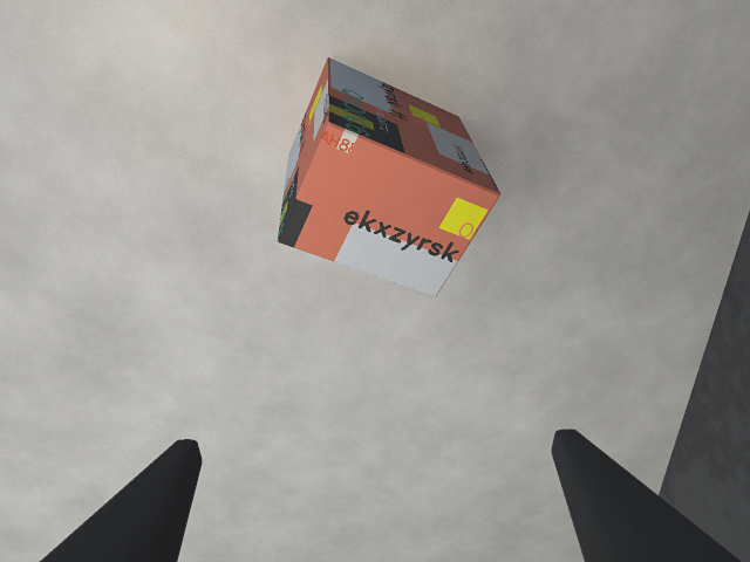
- State whether point [486, 118] appears left or right of the gripper. Tell me briefly.
- From what I can see, right.
- Does the ray from the fingers go within 4 cm of the box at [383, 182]?
- Yep.
- For this image, determine the depth of the box. Report lengths in centimeters. Tell me briefly.
- 21 cm, roughly.
